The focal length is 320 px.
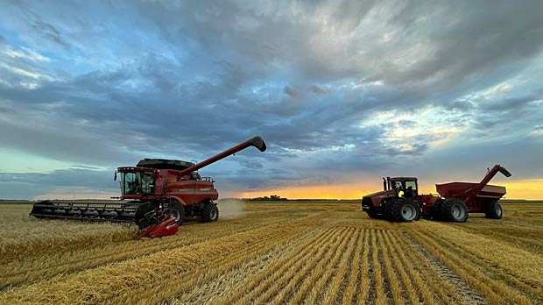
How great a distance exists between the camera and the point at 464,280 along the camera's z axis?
17.4ft

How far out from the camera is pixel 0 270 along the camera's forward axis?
5863 millimetres

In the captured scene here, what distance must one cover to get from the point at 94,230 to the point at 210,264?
467 centimetres

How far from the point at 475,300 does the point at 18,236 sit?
9.57m

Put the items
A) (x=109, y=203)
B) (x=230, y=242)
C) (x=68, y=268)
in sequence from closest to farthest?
(x=68, y=268)
(x=230, y=242)
(x=109, y=203)

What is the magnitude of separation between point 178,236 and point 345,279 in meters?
6.72

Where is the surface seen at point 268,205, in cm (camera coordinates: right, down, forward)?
(-47, 806, 4828)

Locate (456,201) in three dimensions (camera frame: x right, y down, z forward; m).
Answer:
(10.05, 2.64, 17.22)

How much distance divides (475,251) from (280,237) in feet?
17.6

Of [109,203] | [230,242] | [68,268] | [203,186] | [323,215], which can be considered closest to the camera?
[68,268]

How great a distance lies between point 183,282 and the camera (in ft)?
16.6

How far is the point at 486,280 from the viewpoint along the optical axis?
521 centimetres

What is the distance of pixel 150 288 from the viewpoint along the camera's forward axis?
15.6 feet

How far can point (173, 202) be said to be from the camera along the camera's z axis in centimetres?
1369

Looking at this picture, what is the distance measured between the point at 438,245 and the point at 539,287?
3.86 meters

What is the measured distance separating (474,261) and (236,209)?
825 inches

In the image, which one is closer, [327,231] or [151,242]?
[151,242]

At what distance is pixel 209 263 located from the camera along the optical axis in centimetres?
646

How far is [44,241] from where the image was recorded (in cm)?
770

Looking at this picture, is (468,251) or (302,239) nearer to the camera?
(468,251)

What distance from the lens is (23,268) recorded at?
5.92 metres

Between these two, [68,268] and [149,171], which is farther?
[149,171]

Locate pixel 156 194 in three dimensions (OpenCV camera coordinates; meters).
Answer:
(-4.92, 1.78, 13.57)
